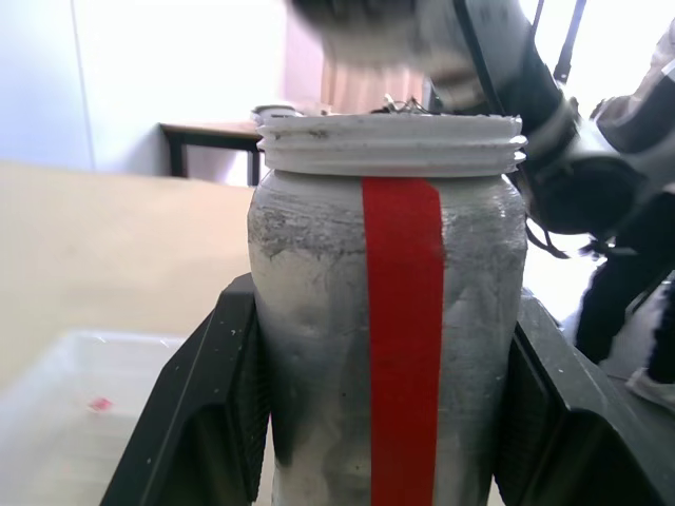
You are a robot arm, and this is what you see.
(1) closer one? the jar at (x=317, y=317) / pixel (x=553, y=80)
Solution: jar at (x=317, y=317)
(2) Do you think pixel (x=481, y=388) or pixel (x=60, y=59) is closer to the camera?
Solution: pixel (x=481, y=388)
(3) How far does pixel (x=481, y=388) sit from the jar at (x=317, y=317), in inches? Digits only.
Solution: 1.1
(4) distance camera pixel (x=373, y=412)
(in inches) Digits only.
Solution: 2.5
